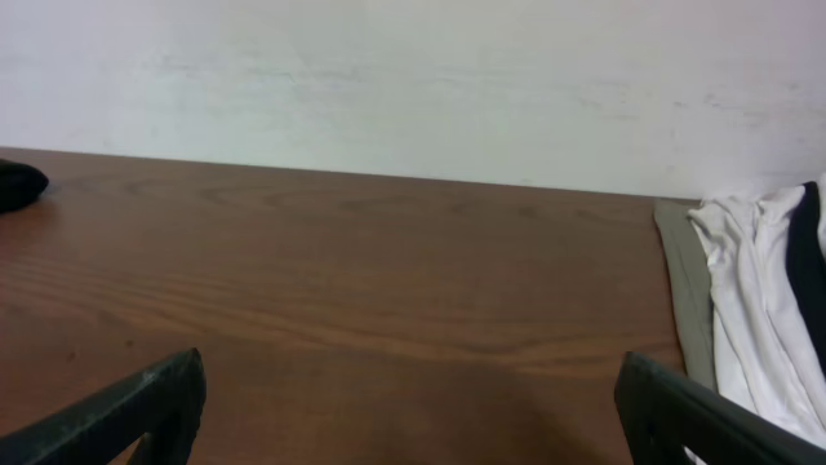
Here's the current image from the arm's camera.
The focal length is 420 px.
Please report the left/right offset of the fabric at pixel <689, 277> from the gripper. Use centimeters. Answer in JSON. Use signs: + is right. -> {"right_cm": 27.6}
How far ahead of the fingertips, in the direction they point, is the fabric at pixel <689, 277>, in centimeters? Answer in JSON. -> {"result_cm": 28.6}
